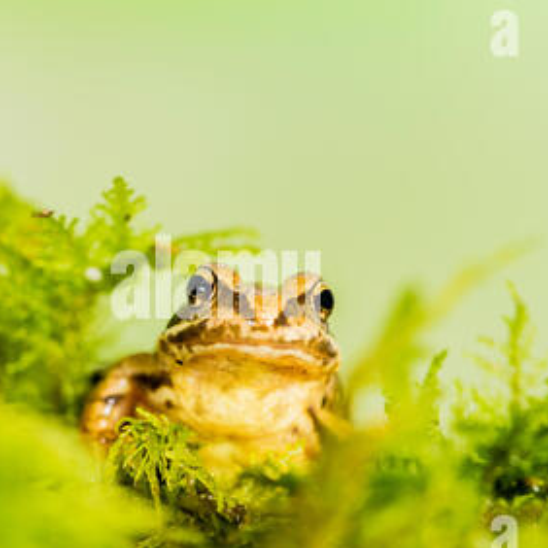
What's the z-distance of the frog @ (234, 372) from the camera?
A. 0.102 m
B. 0.401 m
C. 0.051 m
D. 0.202 m
Answer: A. 0.102 m
Can I get the width of the frog @ (234, 372)?
A. 0.065 m
B. 0.032 m
Answer: B. 0.032 m
